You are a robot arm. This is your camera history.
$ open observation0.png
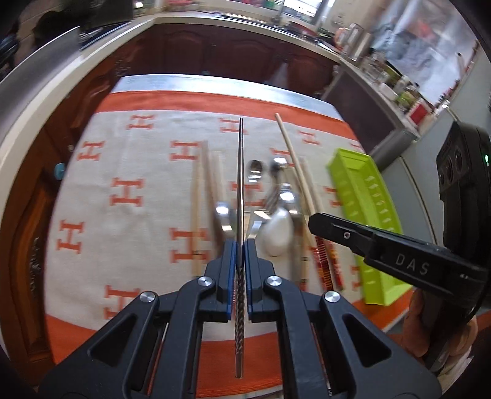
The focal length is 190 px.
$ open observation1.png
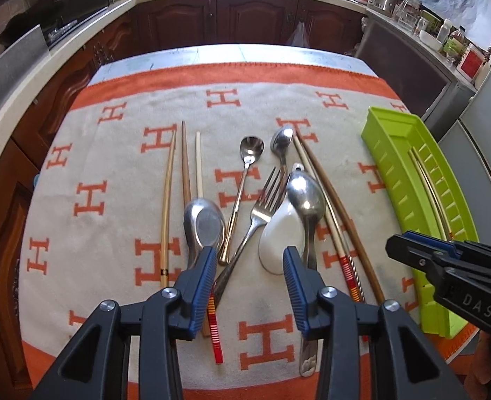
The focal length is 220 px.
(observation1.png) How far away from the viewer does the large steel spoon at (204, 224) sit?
17.2 cm.
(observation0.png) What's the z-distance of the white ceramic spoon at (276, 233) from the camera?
23.4 cm.
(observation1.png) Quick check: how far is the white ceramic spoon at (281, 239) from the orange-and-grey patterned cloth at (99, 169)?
22.4 cm.
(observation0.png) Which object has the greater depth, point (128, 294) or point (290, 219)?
Point (290, 219).
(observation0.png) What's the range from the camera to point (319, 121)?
43.9 cm.
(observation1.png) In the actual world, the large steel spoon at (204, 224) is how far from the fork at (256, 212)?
5.5 cm.
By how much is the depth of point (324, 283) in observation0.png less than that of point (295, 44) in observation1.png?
58.9 cm.
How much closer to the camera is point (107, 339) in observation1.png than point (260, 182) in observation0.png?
23.6 cm.
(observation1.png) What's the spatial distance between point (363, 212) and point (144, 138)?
27.3 cm.
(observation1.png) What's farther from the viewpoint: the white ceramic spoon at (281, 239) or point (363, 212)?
Point (363, 212).
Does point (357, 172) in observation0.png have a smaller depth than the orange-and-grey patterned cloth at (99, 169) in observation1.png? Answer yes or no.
No.
